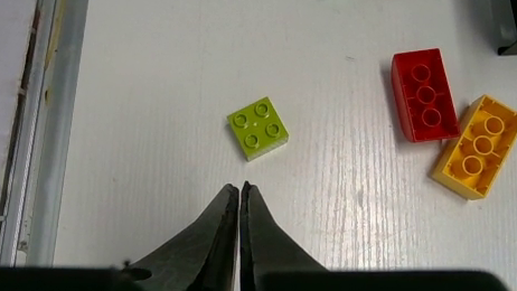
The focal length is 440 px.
Query: If the wrist rolled 180 degrees so the camera is upside down, would the yellow-green brick at <259, 128> show up to the right or left of the orange-yellow brick at <478, 146>?
Result: Right.
Query: If a caption for this image read 'the orange-yellow brick at <478, 146> is on the right, the yellow-green brick at <259, 128> is on the left', would the caption contain an error?
Result: No.
